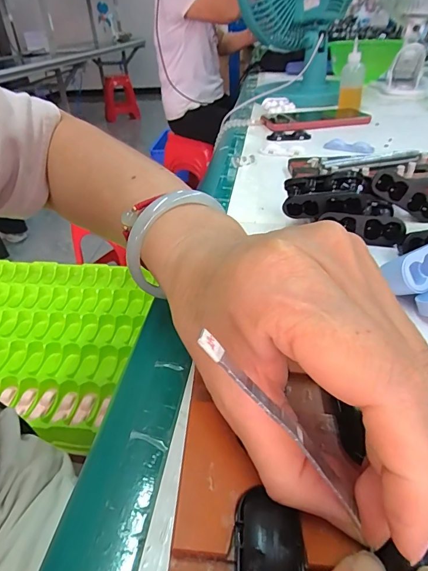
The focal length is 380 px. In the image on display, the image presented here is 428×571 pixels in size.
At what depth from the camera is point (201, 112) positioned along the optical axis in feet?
5.229

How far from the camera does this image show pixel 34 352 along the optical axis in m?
0.637

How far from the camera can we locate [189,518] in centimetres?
12.2

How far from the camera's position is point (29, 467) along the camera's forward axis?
317 mm

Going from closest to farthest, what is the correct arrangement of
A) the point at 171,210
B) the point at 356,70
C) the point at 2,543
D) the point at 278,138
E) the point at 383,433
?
1. the point at 383,433
2. the point at 171,210
3. the point at 2,543
4. the point at 278,138
5. the point at 356,70

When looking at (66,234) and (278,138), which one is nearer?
(278,138)

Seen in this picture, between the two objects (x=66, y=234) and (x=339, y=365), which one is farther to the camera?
(x=66, y=234)

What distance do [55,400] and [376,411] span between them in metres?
0.552

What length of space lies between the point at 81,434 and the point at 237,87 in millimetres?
2689

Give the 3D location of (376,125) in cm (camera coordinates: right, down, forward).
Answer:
(25.4, -25.1, 59.8)

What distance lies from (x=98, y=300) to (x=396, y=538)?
722 millimetres

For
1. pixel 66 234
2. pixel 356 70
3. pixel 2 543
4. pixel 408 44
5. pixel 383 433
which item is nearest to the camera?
pixel 383 433

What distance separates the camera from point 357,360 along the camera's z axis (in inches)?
3.47

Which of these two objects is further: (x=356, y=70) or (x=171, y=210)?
(x=356, y=70)

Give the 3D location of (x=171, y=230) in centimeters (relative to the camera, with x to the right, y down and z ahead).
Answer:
(-2.0, -2.6, 17.7)

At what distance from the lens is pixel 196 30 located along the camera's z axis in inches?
61.35

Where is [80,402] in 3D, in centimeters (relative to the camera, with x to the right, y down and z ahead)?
(-18.9, 16.5, 54.4)

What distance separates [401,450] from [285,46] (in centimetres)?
89.8

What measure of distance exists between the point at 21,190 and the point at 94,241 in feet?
5.464

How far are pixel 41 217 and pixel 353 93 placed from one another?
1706 mm

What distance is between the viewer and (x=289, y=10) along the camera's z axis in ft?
2.250

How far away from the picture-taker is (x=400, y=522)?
89 millimetres

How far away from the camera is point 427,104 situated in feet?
2.341
